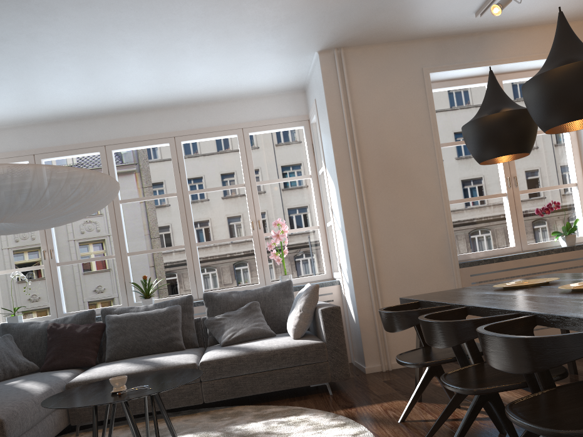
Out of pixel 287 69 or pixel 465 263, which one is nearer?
pixel 465 263

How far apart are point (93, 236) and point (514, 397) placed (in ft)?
201

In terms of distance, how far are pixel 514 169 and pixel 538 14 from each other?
1.31m

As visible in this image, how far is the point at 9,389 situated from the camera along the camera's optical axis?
12.2 feet

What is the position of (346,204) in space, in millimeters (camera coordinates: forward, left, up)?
(4776, -472, 118)

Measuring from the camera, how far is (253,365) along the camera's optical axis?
3.98 m

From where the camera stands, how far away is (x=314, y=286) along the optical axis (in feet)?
14.1

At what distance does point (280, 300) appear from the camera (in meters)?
4.91

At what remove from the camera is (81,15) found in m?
3.70

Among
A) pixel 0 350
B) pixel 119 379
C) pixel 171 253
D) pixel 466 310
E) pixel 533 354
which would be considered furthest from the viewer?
pixel 171 253

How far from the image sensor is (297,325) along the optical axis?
426 cm

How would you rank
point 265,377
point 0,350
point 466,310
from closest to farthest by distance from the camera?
point 466,310 → point 265,377 → point 0,350

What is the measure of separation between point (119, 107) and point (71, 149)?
64 centimetres

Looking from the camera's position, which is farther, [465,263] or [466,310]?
[465,263]

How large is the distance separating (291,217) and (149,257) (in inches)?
624

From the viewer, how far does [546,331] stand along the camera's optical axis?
15.8 ft

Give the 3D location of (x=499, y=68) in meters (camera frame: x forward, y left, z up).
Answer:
(5.14, -1.87, 1.34)

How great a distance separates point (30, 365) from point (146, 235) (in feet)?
187

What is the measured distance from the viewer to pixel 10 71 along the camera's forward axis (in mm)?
4344

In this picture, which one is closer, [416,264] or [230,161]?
[416,264]

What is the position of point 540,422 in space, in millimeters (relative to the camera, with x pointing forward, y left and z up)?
(1630, -752, -617)

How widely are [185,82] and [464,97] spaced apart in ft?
165

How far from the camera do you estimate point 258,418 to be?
362 centimetres
